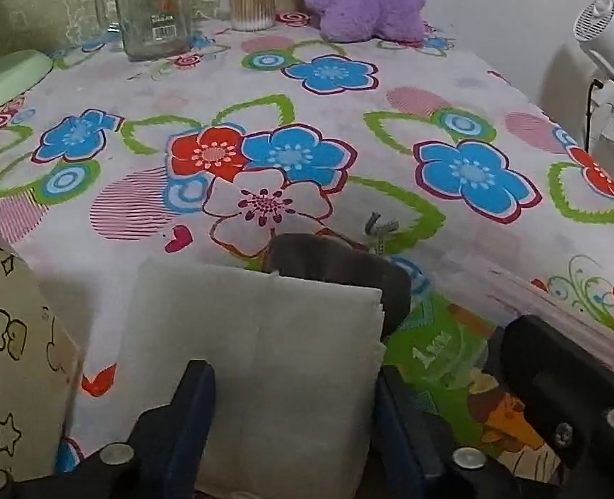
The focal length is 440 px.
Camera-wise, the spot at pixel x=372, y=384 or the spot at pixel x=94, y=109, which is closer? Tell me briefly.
Closer: the spot at pixel x=372, y=384
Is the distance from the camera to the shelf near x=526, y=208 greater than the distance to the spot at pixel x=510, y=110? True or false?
The camera can't see the shelf from here.
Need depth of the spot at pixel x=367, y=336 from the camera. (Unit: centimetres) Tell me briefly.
11.1 cm from the camera.
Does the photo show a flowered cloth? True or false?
True.
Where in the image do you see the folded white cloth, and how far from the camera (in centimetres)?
x=269, y=367, 11.5 cm
